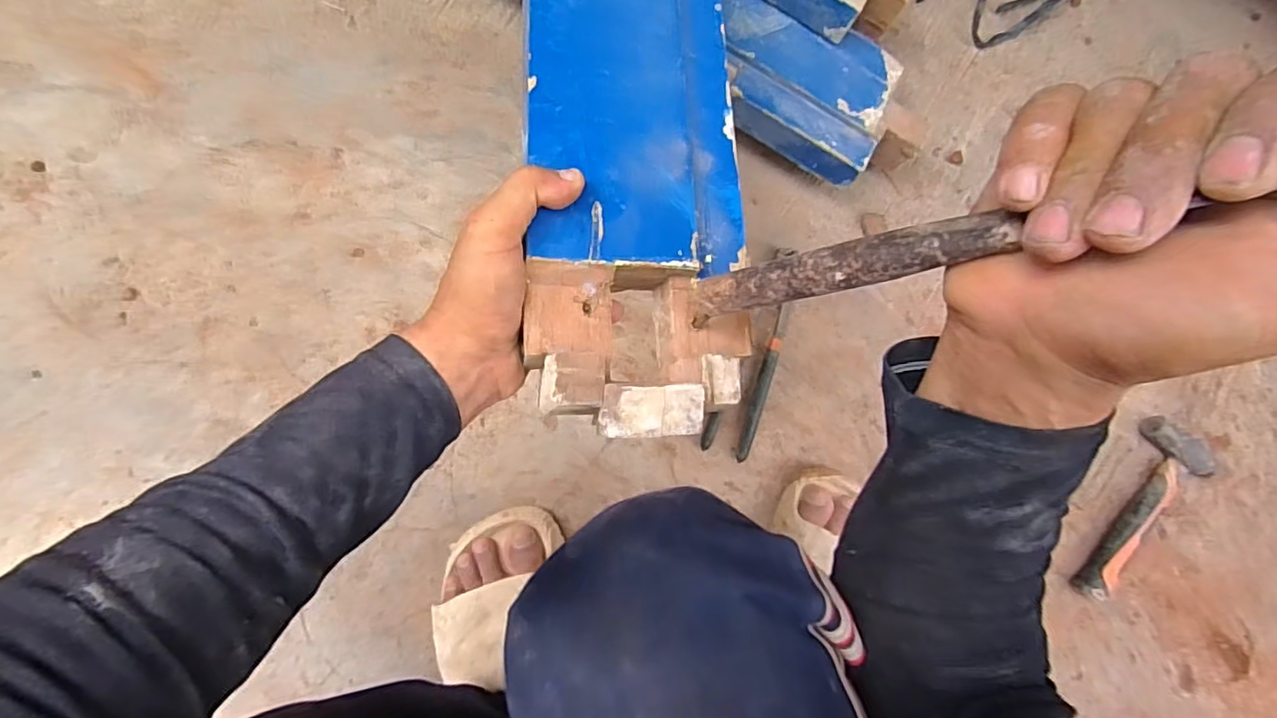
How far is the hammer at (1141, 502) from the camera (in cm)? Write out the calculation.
Edges: (1175, 423), (1097, 598)
Physical span across the view: about 21.0 cm
Span in the image = sqrt((1175 - 1097)^2 + (598 - 423)^2) = 192 px
Focal length: about 600 px
Depth = focal length * physical span / span in the image = 600 * 21.0 / 192 = 65.6 cm
